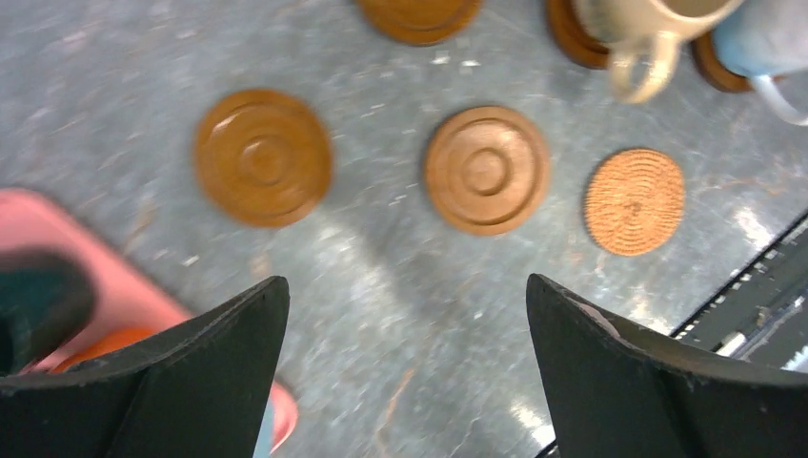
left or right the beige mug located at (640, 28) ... Right.
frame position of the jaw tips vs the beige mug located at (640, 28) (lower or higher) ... Lower.
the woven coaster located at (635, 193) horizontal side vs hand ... Right.
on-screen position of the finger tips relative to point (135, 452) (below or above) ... Above.
